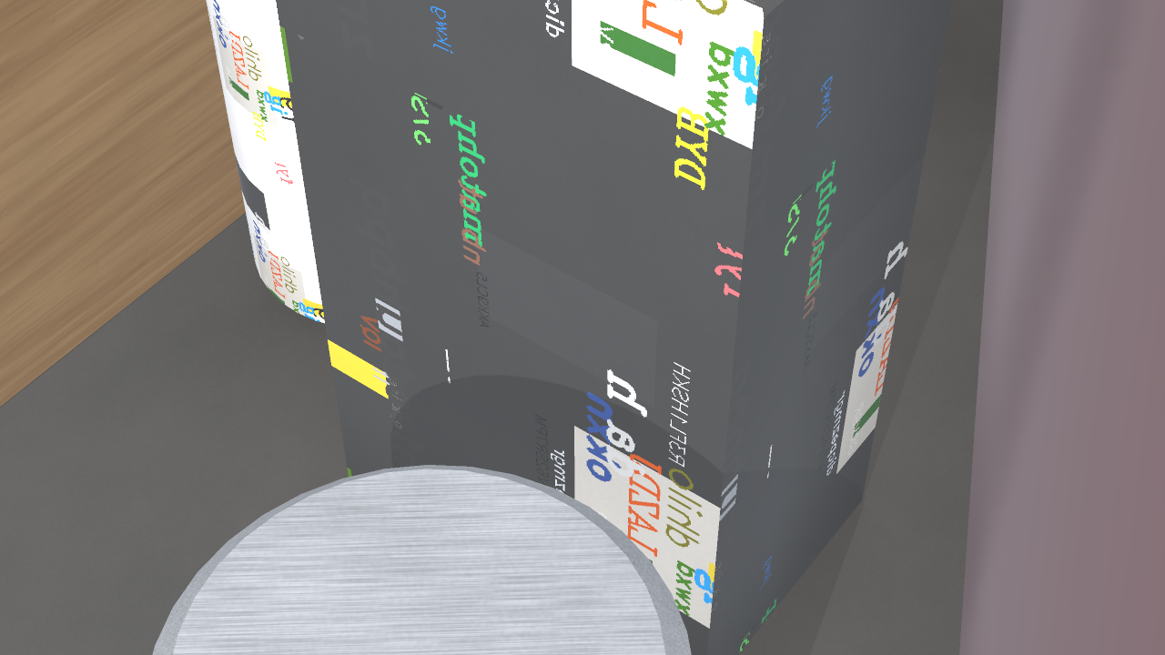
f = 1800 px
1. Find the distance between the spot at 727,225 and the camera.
269 millimeters
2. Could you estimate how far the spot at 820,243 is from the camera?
298 millimeters
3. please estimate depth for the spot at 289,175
394 millimeters
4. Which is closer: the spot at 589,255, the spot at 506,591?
the spot at 506,591
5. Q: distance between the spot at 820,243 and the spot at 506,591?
87 millimeters
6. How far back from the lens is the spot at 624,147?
273 millimeters
